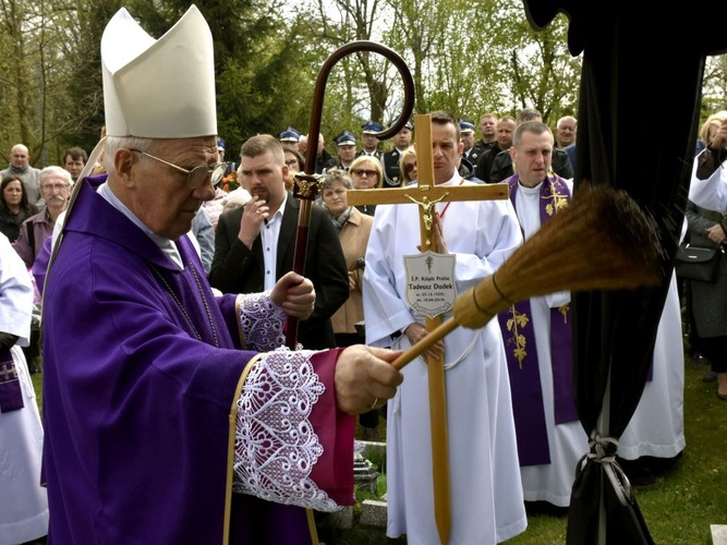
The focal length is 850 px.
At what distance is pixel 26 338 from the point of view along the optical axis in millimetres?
5345

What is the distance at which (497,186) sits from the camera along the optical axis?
4.58 m

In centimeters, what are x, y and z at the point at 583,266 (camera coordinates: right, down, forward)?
(50, -1, 194)

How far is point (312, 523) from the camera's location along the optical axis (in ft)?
8.87

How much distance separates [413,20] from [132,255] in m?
20.5

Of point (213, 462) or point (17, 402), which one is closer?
point (213, 462)

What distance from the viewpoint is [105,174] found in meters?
2.79

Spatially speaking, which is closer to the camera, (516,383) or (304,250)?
(304,250)

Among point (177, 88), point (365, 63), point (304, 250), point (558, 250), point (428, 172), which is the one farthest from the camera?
point (365, 63)

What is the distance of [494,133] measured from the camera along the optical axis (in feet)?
43.5

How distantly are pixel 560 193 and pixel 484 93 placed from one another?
14.9 meters

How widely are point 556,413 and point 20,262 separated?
12.2ft

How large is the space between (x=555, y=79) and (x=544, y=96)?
46 centimetres

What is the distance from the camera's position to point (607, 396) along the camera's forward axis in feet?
11.0

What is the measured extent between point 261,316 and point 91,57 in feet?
67.7

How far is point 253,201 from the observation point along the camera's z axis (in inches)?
209

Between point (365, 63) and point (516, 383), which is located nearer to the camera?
point (516, 383)

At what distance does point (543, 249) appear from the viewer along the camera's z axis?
6.46 feet

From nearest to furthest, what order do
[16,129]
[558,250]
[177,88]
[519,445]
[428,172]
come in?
1. [558,250]
2. [177,88]
3. [428,172]
4. [519,445]
5. [16,129]

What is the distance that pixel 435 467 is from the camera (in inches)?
190

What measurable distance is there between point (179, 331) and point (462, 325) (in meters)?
0.76

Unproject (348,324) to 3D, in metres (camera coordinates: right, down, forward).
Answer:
(-0.13, 0.45, 7.38)

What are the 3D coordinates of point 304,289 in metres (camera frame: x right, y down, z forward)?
(-0.22, 0.06, 3.17)
